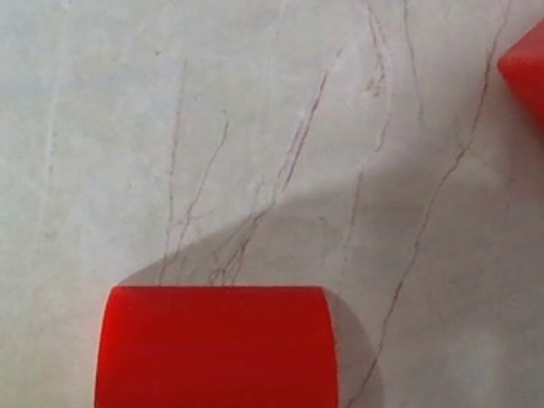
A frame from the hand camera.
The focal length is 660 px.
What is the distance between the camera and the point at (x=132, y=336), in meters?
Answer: Roughly 0.083m
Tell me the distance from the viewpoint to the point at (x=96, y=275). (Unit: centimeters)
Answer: Roughly 9.9cm
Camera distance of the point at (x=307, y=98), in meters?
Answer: Roughly 0.097m
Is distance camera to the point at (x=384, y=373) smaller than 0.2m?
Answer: Yes
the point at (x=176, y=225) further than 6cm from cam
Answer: Yes
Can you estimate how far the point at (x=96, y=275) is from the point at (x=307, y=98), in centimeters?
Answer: Roughly 4.0cm
